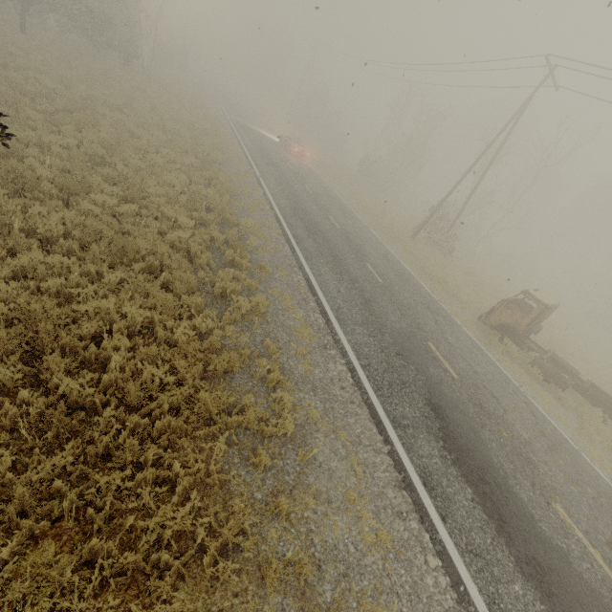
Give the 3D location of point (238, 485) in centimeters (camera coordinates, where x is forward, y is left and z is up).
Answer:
(463, 102, -271)

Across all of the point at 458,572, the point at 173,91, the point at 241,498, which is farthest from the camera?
the point at 173,91

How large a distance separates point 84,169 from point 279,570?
37.9 ft

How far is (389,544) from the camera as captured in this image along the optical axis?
4.82 metres

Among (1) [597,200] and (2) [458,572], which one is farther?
(1) [597,200]

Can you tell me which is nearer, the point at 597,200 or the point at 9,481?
the point at 9,481

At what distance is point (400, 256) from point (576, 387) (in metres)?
10.2

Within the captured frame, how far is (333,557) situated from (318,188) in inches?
844

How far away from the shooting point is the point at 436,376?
8.92 meters

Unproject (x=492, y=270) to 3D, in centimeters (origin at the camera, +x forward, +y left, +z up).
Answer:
(2689, -1643, 315)

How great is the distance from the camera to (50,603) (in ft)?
10.1

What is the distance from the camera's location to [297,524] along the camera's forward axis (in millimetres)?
4527

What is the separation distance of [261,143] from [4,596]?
2876 cm

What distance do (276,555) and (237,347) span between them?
3.78m

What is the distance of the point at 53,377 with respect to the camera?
459 centimetres

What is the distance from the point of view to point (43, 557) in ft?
11.0

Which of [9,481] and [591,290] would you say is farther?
[591,290]

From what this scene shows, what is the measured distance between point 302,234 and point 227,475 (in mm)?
10680

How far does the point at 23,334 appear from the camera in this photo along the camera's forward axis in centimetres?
469

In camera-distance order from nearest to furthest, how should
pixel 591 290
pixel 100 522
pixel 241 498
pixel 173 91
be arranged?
pixel 100 522
pixel 241 498
pixel 173 91
pixel 591 290

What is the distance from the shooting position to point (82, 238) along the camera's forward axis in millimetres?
7320
